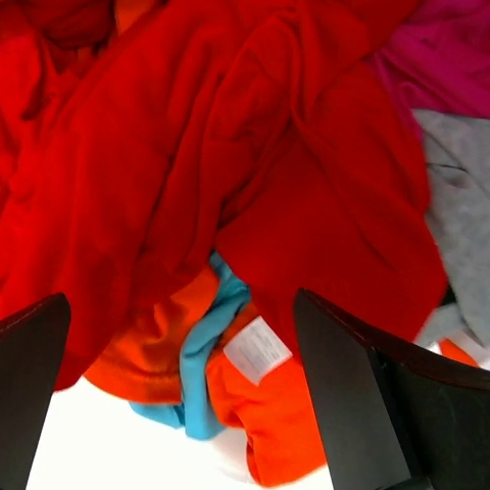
**Question:** Which side of the image, left or right, is nearer to the grey shirt at (479, 226)?
**Answer:** right

**Question:** Should a person facing the camera turn right to look at the grey shirt at (479, 226)?
**Answer:** no

